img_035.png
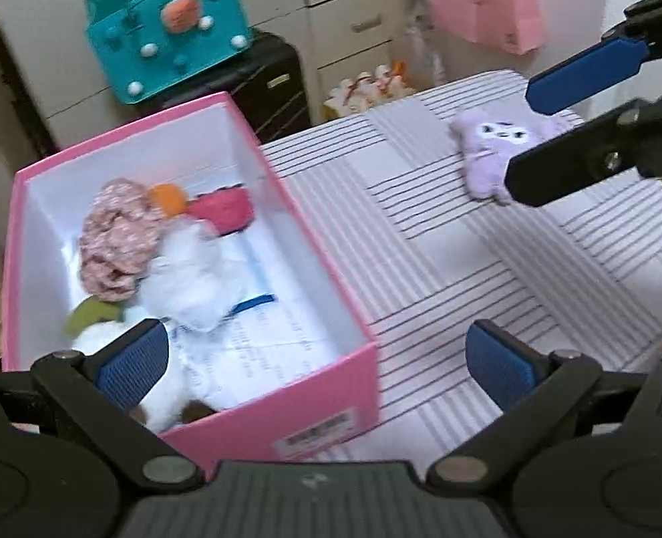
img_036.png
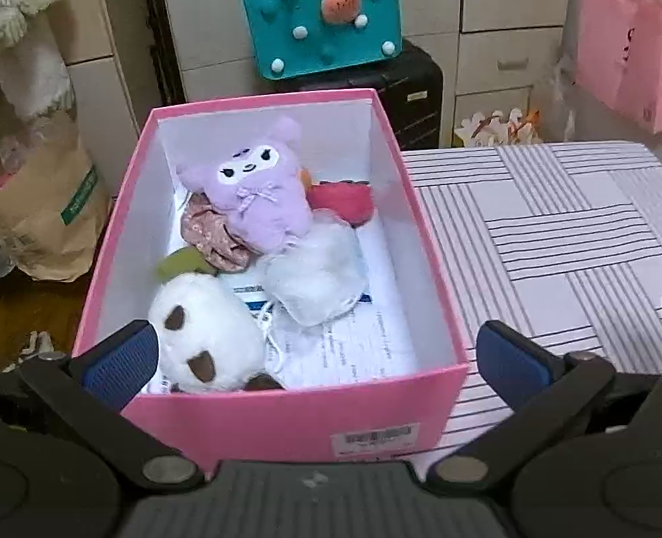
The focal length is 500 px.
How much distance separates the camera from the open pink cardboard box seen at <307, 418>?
Approx. 24.6cm.
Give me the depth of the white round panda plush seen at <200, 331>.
Approx. 30.2cm.
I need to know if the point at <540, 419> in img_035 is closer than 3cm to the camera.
No.
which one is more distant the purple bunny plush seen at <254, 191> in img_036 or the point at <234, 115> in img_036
The point at <234, 115> in img_036.
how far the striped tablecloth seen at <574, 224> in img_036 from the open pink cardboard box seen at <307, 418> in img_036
Approx. 34.1cm.
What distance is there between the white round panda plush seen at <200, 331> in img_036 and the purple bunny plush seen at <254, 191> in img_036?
Approx. 11.2cm.
